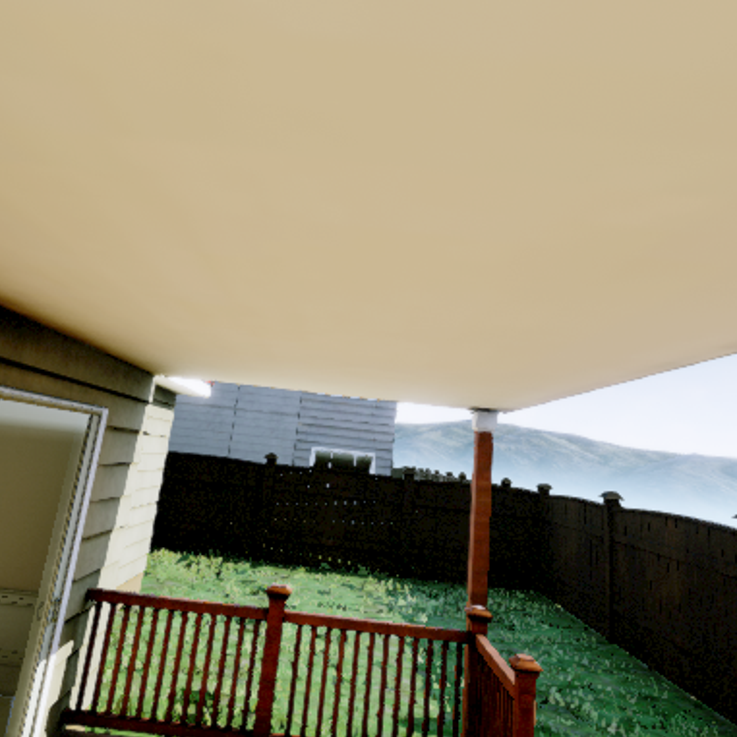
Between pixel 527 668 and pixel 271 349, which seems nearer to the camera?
pixel 271 349

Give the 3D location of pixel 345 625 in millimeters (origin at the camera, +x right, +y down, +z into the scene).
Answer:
(-173, 1762, 4725)

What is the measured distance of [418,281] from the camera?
1813mm

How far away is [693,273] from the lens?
5.00 feet

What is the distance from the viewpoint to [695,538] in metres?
8.47

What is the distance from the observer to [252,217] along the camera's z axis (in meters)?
1.42

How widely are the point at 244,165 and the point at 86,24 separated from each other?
0.42m

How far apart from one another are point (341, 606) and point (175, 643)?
352cm

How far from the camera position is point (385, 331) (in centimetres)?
259

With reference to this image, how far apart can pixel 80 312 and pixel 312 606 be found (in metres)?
8.83

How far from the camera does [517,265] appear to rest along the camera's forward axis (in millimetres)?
1589

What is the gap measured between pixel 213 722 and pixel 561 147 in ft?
15.6

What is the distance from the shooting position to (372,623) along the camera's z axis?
474 cm

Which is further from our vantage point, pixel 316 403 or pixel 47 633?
pixel 316 403

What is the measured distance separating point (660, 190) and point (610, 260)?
15.5 inches

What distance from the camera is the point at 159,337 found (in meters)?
3.35

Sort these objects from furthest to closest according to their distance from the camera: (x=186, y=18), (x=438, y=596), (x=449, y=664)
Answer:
(x=438, y=596), (x=449, y=664), (x=186, y=18)

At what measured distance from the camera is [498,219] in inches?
51.0

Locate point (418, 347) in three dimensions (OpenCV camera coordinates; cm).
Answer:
(23, -12, 287)

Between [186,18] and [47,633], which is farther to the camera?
[47,633]

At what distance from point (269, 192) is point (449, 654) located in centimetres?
879

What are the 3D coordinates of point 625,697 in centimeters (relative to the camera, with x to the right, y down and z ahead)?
(300, 375, 812)

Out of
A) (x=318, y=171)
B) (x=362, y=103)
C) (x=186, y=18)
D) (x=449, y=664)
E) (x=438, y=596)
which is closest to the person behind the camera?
(x=186, y=18)
